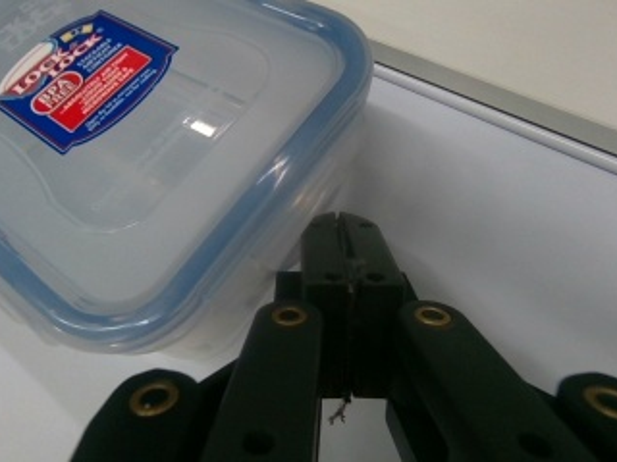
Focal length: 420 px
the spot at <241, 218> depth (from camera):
84 millimeters.
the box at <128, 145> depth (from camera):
91 millimeters.
